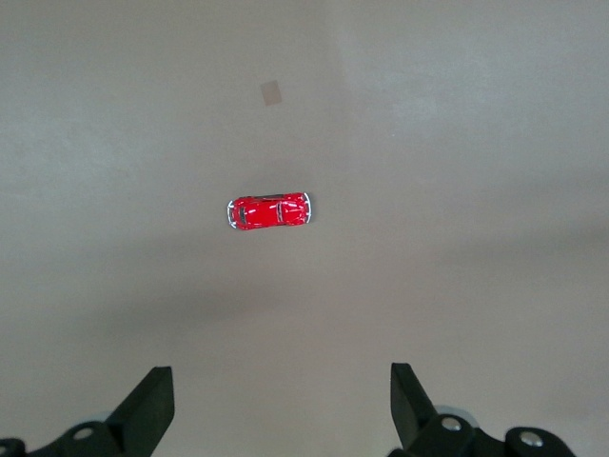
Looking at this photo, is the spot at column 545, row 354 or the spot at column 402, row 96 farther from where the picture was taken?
the spot at column 545, row 354
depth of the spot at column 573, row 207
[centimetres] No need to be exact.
approximately 53 cm
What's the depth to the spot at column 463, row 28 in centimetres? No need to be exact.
approximately 48 cm
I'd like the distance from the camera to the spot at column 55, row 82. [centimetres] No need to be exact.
approximately 49 cm
